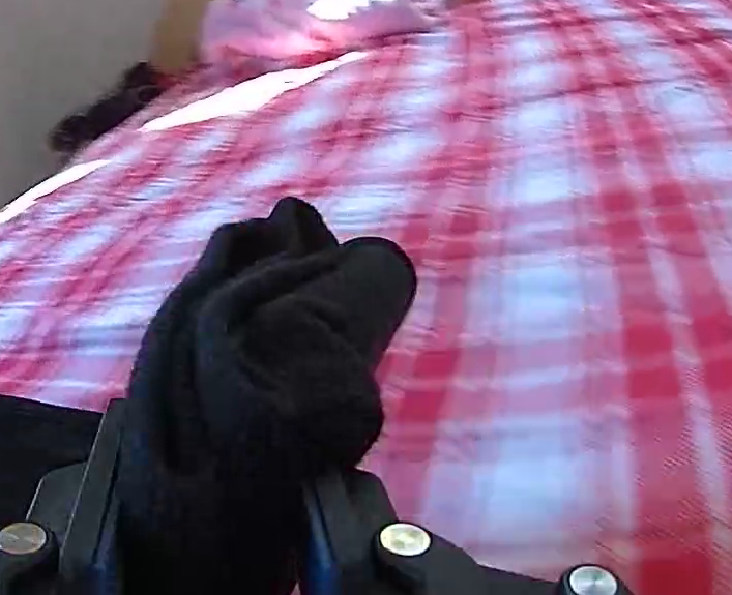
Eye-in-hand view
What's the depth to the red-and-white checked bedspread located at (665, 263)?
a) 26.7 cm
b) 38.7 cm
b)
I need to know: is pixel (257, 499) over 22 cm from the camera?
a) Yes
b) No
b)
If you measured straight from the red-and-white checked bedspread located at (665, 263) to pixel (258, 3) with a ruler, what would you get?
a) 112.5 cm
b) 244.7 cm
a)
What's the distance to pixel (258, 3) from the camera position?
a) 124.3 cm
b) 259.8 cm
a)
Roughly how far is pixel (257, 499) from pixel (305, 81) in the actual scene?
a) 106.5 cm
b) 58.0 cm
a)
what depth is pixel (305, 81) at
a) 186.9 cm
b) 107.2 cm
b)
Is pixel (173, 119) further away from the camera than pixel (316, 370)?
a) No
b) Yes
b)
